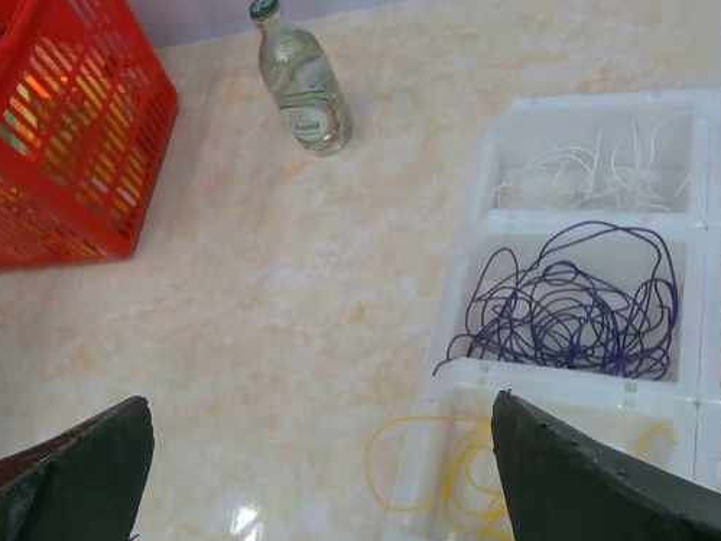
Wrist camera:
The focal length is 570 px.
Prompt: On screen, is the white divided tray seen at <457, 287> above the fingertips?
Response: Yes.

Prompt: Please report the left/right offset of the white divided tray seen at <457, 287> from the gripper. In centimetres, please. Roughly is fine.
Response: Best guess: 10 cm right.

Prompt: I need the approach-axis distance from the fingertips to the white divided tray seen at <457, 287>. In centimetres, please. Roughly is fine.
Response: 23 cm forward.

